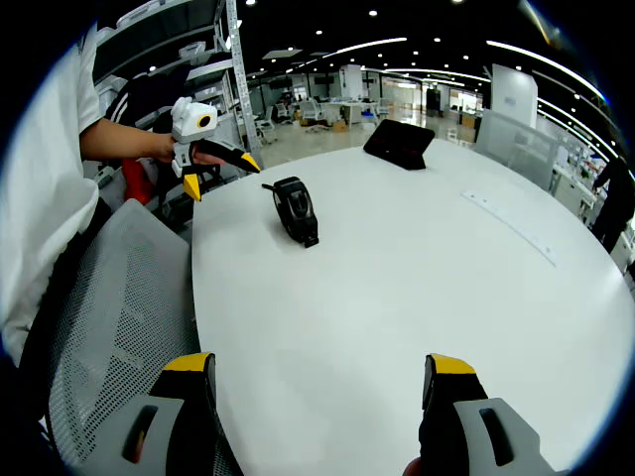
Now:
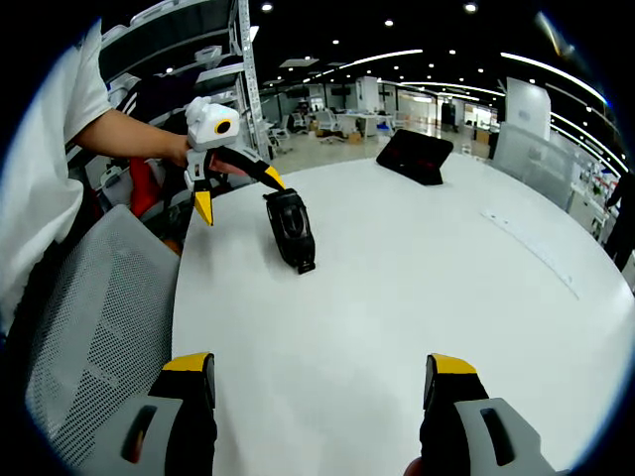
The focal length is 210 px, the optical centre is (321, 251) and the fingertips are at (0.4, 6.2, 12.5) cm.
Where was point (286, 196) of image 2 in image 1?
[291, 184]
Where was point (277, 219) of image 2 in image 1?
[285, 203]
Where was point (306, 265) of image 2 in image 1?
[311, 239]
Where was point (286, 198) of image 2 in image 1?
[291, 185]
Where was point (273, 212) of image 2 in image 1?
[281, 197]
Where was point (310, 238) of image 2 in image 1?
[313, 217]
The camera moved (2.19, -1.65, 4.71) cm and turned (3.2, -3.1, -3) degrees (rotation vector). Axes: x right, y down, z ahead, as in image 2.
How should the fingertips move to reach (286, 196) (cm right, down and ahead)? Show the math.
Match in image 1: (291, 184)
Lens distortion: small
Corrected for the turn = (291, 184) rotated by (-3.2, 3.1, 3) degrees = (306, 196)
Disparity in x = 306 - 286 = 20 px
Pixels from centre = 306 - 321 = -15 px
Depth = (focal length * move right - pixels from centre * move ahead) / disparity = (210 * 2.19 - (-15) * 4.71) / 20 = (459.9 - (-70.65)) / 20 = 530.55 / 20 = 26.5 cm
Right of the camera ≈ -4.6 cm
Down from the camera ≈ -7.1 cm
Offset = (right, down, depth) - fingertips = (-4.6, -7.1, 26.5) - (0.4, 6.2, 12.5) = (-5.0, -13.3, 14.0) cm
Between the fingers? no
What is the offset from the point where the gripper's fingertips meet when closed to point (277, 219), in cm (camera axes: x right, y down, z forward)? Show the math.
Match in image 1: (285, 203)
Lens distortion: small
Corrected for the turn = (285, 203) rotated by (-3.2, 3.1, 3) degrees = (299, 214)
Disparity in x = 299 - 277 = 22 px
Pixels from centre = 299 - 321 = -22 px
Depth = (focal length * move right - pixels from centre * move ahead) / disparity = (210 * 2.19 - (-22) * 4.71) / 22 = (459.9 - (-103.62)) / 22 = 563.52 / 22 = 25.6 cm
Right of the camera ≈ -5.5 cm
Down from the camera ≈ -4.0 cm
Offset = (right, down, depth) - fingertips = (-5.5, -4.0, 25.6) - (0.4, 6.2, 12.5) = (-5.9, -10.2, 13.1) cm
Between the fingers? no
